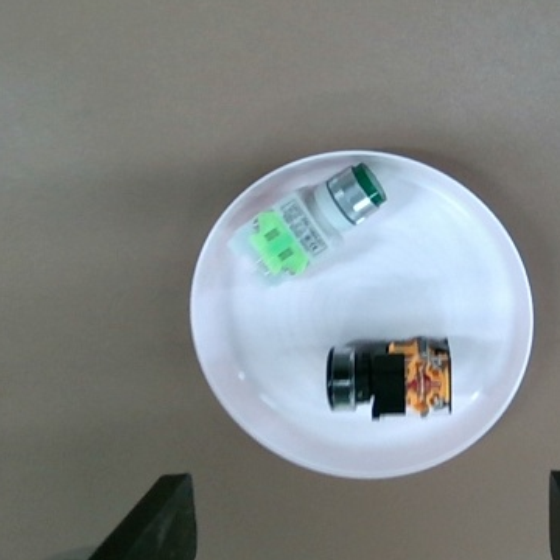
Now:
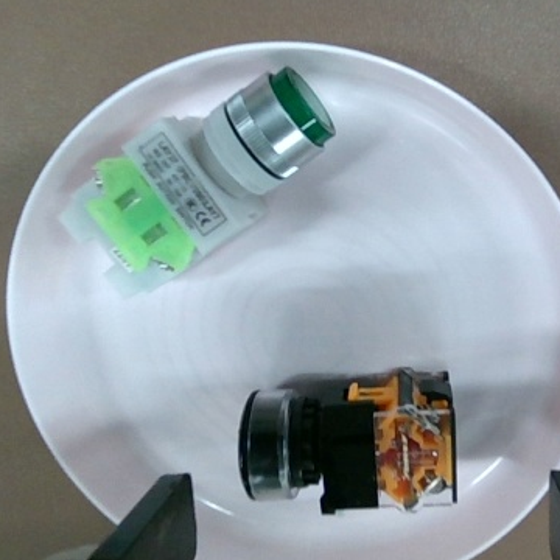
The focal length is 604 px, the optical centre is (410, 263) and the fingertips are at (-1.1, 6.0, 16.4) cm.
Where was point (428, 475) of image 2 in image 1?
[435, 396]
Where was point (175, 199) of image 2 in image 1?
[299, 235]
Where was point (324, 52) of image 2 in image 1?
[382, 156]
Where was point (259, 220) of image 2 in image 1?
[341, 246]
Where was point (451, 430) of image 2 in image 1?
[449, 369]
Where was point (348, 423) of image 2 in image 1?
[389, 364]
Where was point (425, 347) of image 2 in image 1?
[433, 322]
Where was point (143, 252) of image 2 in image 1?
[278, 264]
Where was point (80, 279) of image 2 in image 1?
[235, 277]
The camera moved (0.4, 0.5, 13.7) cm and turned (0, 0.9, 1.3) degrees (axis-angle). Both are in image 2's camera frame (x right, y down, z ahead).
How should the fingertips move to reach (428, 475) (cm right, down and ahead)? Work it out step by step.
In image 1: (435, 396)
Lens distortion: small
Without the rotation = (435, 396) rotated by (0, -0.9, -1.3) degrees = (429, 395)
Shift in y = 395 − 475 = -80 px
Pixels from centre = 395 − 263 = 132 px
Depth = (focal length × move down − pixels from centre × move ahead) / shift = (604 × 0.5 − 132 × 13.7) / (-80) = (302 − 1808.4) / (-80) = -1506.4 / (-80) = 18.8 cm
Right of the camera = (x − centre x) × depth / focal length = (428 − 410) × 18.8 / 604 = 0.6 cm
Down from the camera = (y − centre y) × depth / focal length = (475 − 263) × 18.8 / 604 = 6.6 cm
Offset = (right, down, depth) − fingertips = (0.6, 6.6, 18.8) − (-1.1, 6.0, 16.4) = (1.7, 0.6, 2.4) cm
Between the fingers? no
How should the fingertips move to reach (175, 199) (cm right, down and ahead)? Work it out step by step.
In image 1: (299, 235)
Lens distortion: small
Without the rotation = (299, 235) rotated by (0, -0.9, -1.3) degrees = (289, 238)
Shift in x = 289 − 175 = 114 px
Pixels from centre = 289 − 410 = -121 px
Depth = (focal length × move right − pixels from centre × move ahead) / shift = (604 × 0.4 − (-121) × 13.7) / 114 = (241.6 − (-1657.7)) / 114 = 1899.3 / 114 = 16.7 cm
Right of the camera = (x − centre x) × depth / focal length = (175 − 410) × 16.7 / 604 = -6.5 cm
Down from the camera = (y − centre y) × depth / focal length = (199 − 263) × 16.7 / 604 = -1.8 cm
Offset = (right, down, depth) − fingertips = (-6.5, -1.8, 16.7) − (-1.1, 6.0, 16.4) = (-5.4, -7.8, 0.3) cm
Between the fingers? no
